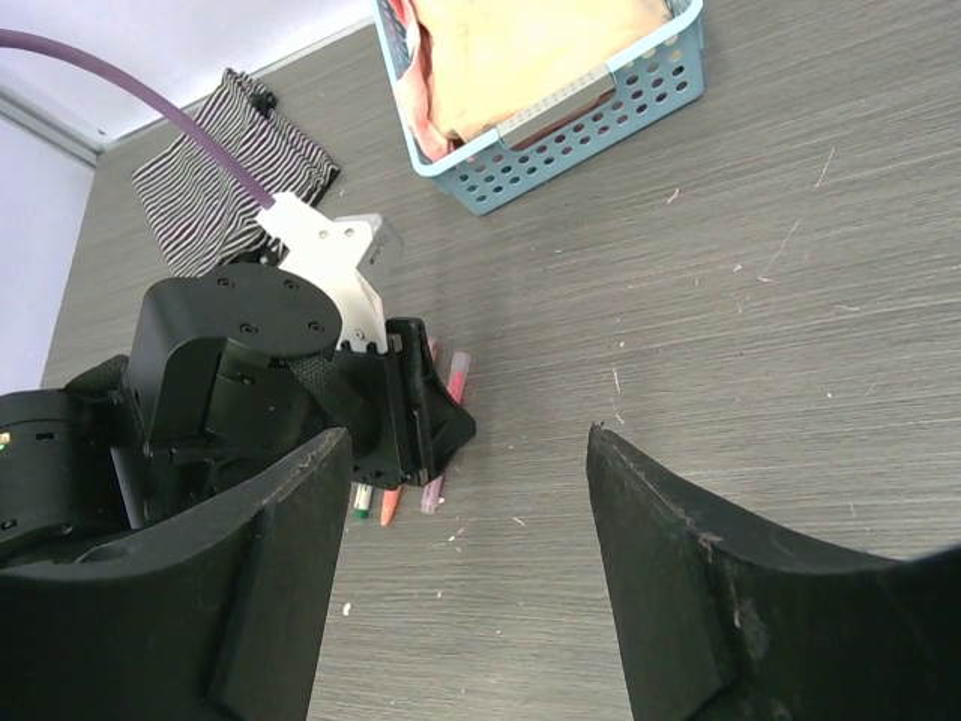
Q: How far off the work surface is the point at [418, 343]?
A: 111 mm.
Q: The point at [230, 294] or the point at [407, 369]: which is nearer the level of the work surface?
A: The point at [407, 369].
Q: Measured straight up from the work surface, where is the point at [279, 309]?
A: 221 mm.
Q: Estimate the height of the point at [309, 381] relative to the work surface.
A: 210 mm.
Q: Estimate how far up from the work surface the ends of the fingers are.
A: 244 mm.
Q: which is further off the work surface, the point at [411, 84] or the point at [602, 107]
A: The point at [411, 84].
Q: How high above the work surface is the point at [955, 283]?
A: 0 mm.
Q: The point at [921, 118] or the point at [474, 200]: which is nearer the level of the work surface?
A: The point at [921, 118].
